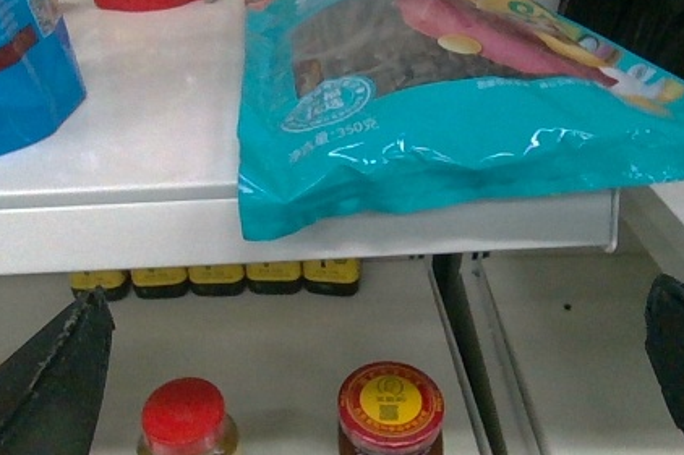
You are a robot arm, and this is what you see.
[INFO] left/right shift for the teal noodle bag located at [410, 85]: right 34 mm
[INFO] the teal noodle bag located at [410, 85] depth along approach from fingertips: 185 mm
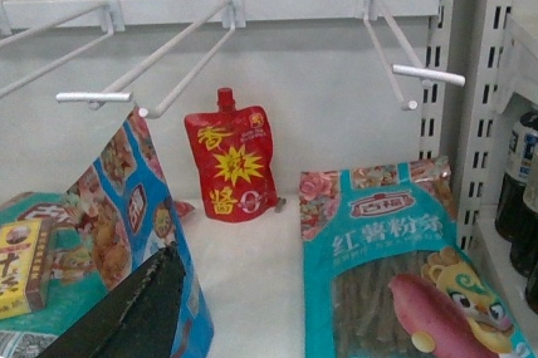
[INFO] left/right shift for the teal noodle bag located at [419, 356]: right 58 mm
[INFO] the teal noodle bag located at [419, 356] depth along approach from fingertips: 198 mm
